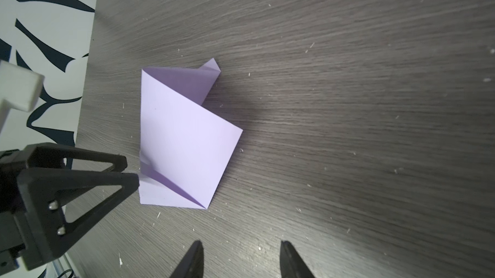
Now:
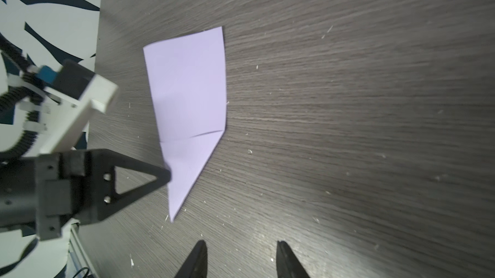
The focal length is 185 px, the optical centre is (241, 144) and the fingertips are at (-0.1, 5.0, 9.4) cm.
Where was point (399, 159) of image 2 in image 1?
[367, 156]
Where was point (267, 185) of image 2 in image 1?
[256, 180]
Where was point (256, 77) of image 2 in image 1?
[248, 84]
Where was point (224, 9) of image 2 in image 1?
[220, 20]
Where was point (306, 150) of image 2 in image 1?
[291, 149]
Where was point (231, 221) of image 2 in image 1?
[222, 215]
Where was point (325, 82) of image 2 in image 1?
[307, 90]
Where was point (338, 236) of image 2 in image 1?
[317, 223]
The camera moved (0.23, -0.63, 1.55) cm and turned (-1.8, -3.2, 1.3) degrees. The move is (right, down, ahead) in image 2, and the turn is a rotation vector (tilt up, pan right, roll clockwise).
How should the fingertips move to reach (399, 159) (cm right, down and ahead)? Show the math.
Match in image 1: (367, 156)
Lens distortion: small, but non-square pixels can throw off triangulation
Depth: about 10.2 cm
Right of the camera = (x - centre x) * depth / focal length = (399 - 241) * 10.2 / 185 = 8.7 cm
Down from the camera = (y - centre y) * depth / focal length = (159 - 144) * 10.2 / 185 = 0.8 cm
Offset = (right, down, depth) - fingertips = (8.7, 0.8, 10.2) - (-0.1, 5.0, 9.4) = (8.8, -4.2, 0.8) cm
Would closing now pinch that exact spot? no
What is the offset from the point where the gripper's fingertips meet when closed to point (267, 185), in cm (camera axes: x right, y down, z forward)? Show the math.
Match in image 1: (256, 180)
Lens distortion: small
Corrected for the turn = (256, 180) rotated by (1.8, 3.2, -1.3) degrees = (267, 174)
Parallax in y = 174 - 185 = -11 px
Pixels from centre = 174 - 144 = 30 px
Depth = (focal length * move down - pixels from centre * move ahead) / parallax = (185 * (-0.63) - 30 * 1.55) / (-11) = (-116.55 - 46.5) / (-11) = -163.05 / (-11) = 14.8 cm
Right of the camera: about 2.1 cm
Down from the camera: about 3.1 cm
Offset = (right, down, depth) - fingertips = (2.1, 3.1, 14.8) - (-0.1, 5.0, 9.4) = (2.2, -1.9, 5.4) cm
Would closing now pinch that exact spot? no
